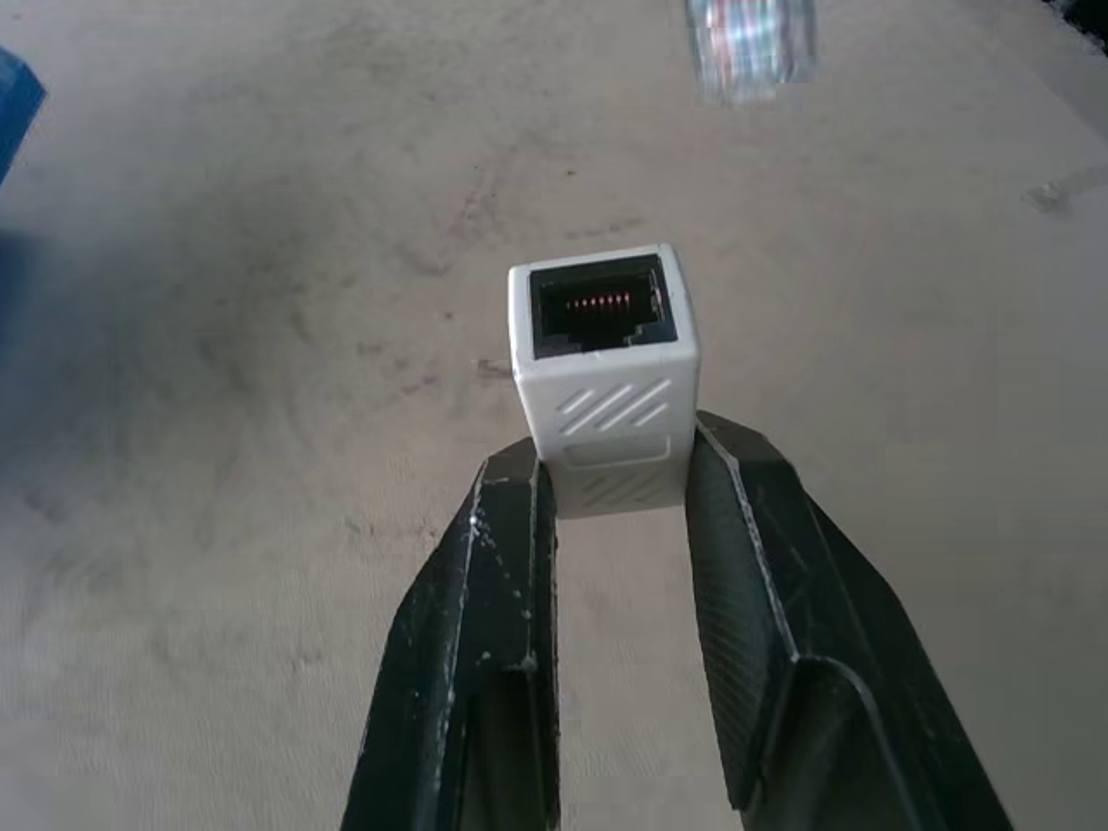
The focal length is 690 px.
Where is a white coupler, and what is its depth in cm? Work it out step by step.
Pixel: (605, 371)
Endpoints: (519, 396), (699, 369)
Apparent size = √((699 - 519)² + (396 - 369)²) = 182 px
Actual size ≈ 2.1 cm
Depth = focal length · actual size / apparent size = 690 · 2.1 / 182 = 8.0 cm
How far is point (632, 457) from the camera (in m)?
0.090
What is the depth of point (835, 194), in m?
0.151
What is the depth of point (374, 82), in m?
0.189
